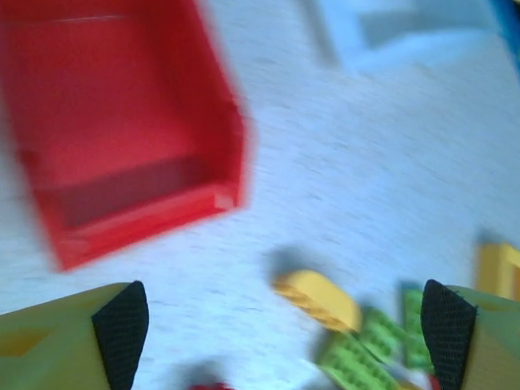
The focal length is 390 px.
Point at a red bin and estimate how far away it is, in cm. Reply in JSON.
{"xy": [103, 105], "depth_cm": 26.8}
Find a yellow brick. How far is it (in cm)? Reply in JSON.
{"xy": [320, 297], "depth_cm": 27.5}
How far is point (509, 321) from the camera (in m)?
0.069
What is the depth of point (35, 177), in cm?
17.7
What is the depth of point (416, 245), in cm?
37.0
